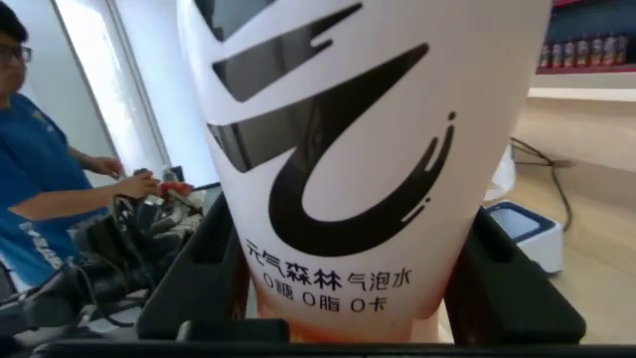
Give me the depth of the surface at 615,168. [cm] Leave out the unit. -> 58.9
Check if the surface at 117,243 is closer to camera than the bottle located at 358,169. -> No.
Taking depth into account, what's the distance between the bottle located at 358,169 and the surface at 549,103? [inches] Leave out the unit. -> 34.4
